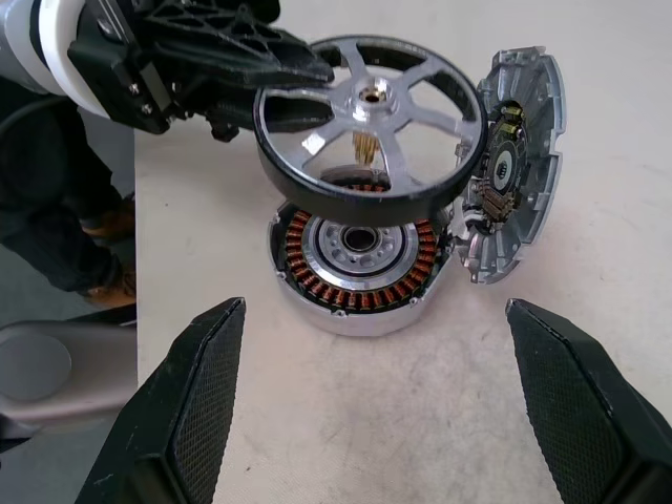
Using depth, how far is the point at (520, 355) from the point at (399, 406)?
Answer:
8.9 cm.
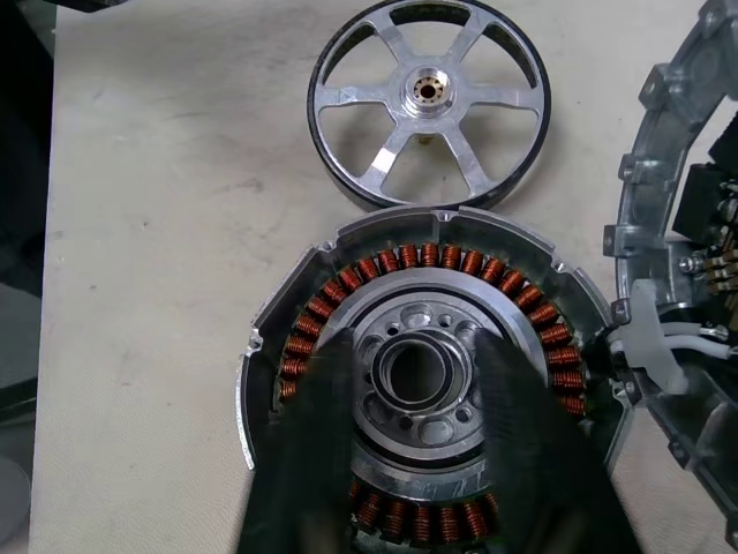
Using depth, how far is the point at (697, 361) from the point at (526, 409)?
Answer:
3.7 cm.
